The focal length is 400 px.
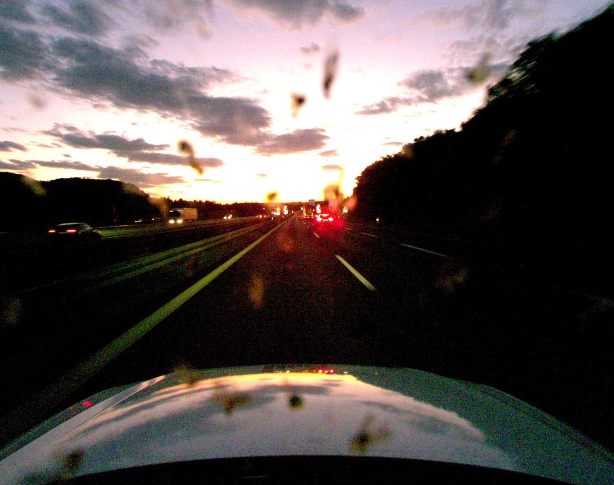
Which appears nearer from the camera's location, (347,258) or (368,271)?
(368,271)

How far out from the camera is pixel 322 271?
420 inches

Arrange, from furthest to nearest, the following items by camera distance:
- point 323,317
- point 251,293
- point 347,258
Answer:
1. point 347,258
2. point 251,293
3. point 323,317

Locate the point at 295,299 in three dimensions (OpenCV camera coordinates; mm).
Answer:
(-211, 1001, 7277)

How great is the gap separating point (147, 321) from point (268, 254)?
31.1 feet

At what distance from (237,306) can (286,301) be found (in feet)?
2.85

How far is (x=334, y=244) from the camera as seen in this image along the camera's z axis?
19788 mm

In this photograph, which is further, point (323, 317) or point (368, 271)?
point (368, 271)

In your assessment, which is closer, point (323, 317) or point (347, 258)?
point (323, 317)

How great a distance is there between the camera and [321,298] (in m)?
7.39

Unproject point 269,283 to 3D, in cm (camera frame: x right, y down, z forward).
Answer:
(-82, 89, 888)

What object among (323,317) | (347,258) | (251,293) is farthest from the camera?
(347,258)

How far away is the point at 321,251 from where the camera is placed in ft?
54.2

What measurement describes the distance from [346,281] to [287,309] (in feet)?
9.49

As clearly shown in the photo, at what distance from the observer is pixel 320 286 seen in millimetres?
8551

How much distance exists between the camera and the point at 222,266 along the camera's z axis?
11902mm

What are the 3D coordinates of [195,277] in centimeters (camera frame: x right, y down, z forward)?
(-275, 86, 996)

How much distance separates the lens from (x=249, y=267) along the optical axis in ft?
38.2

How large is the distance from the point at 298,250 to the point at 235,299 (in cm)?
941

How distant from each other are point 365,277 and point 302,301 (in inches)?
112

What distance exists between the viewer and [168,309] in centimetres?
657

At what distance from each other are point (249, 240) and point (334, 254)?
979 cm

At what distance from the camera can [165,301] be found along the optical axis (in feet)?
23.7
